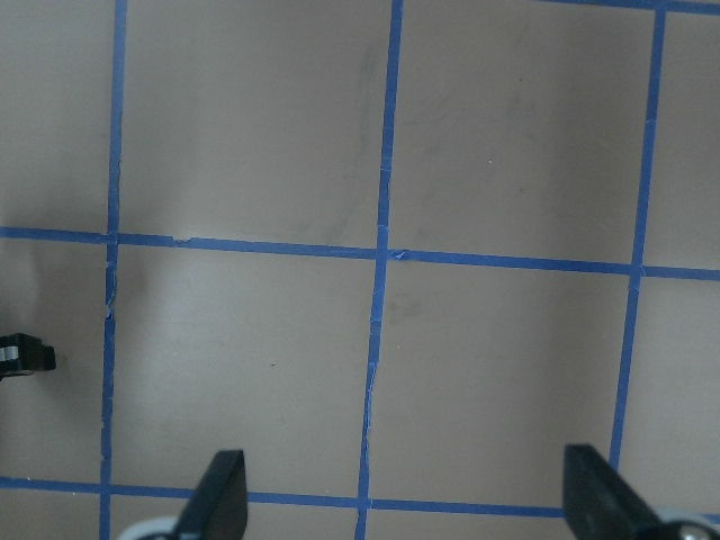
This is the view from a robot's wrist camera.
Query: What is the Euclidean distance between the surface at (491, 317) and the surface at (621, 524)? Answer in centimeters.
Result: about 37.2 centimeters
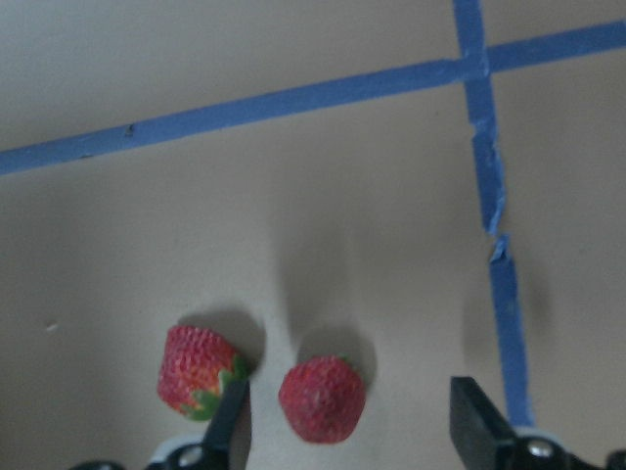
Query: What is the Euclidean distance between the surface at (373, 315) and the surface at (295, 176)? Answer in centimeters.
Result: about 6.2 centimeters
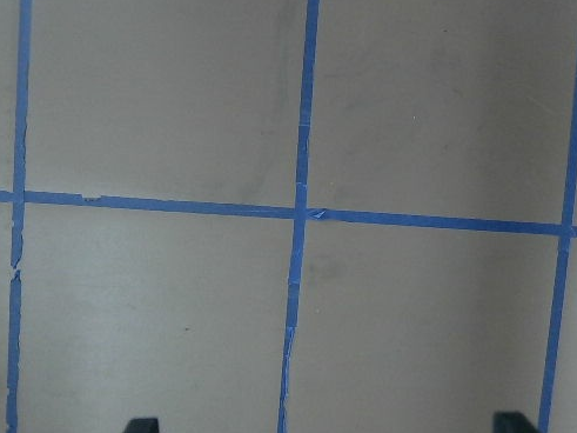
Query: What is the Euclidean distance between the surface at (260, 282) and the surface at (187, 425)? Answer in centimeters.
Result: about 14.3 centimeters
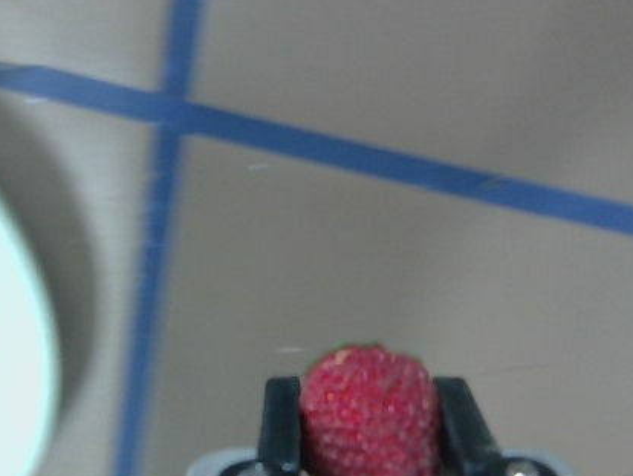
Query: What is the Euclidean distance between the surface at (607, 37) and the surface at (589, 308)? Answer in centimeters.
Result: about 8.7 centimeters
